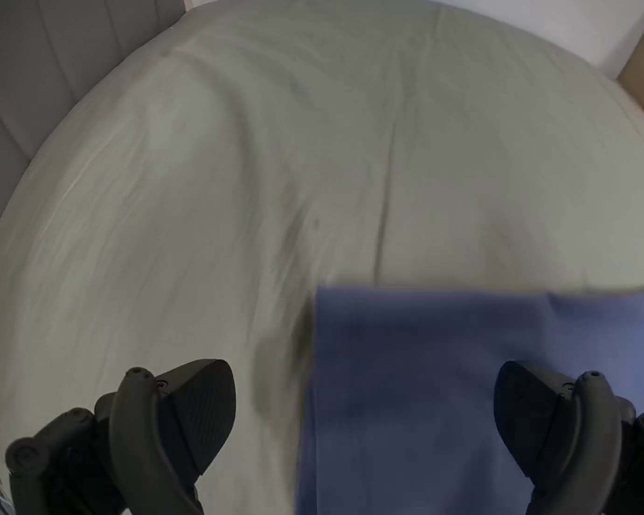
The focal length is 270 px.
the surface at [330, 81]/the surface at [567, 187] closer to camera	the surface at [567, 187]
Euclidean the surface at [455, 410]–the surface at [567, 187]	20.9 centimetres
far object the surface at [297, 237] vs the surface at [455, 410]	the surface at [297, 237]
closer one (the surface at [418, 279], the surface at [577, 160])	the surface at [418, 279]
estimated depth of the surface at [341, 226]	15.0 centimetres
